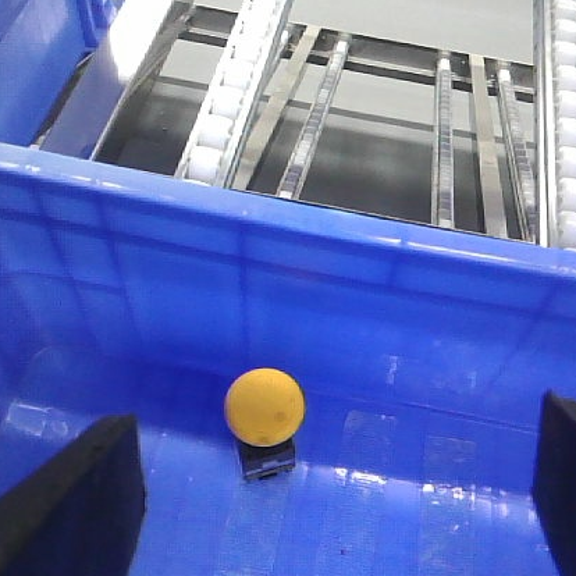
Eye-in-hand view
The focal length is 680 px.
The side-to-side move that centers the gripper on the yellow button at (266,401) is 3 centimeters left.
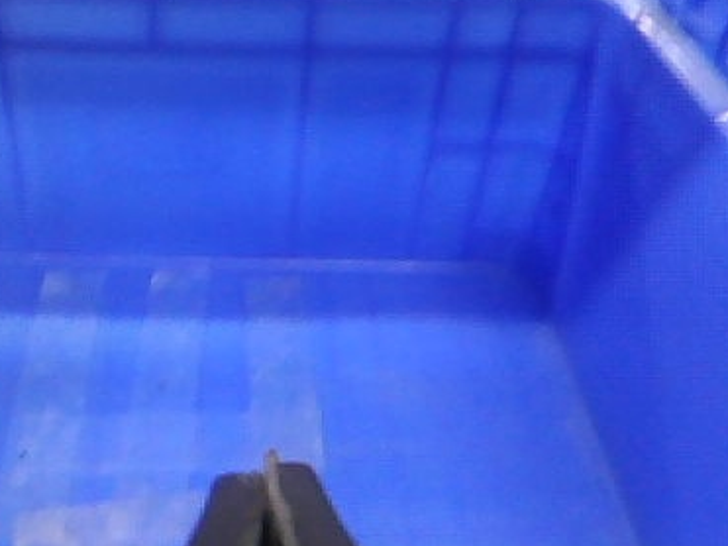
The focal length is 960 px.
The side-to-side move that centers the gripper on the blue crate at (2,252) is 13 centimeters left.
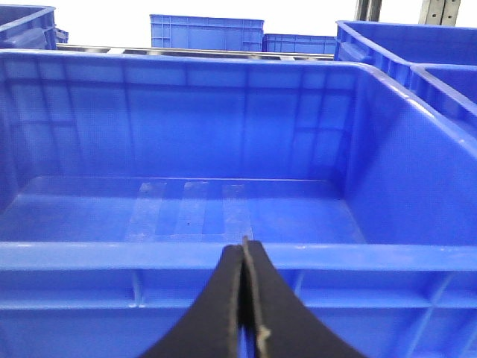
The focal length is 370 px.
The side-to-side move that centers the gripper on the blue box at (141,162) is 13 centimeters left.
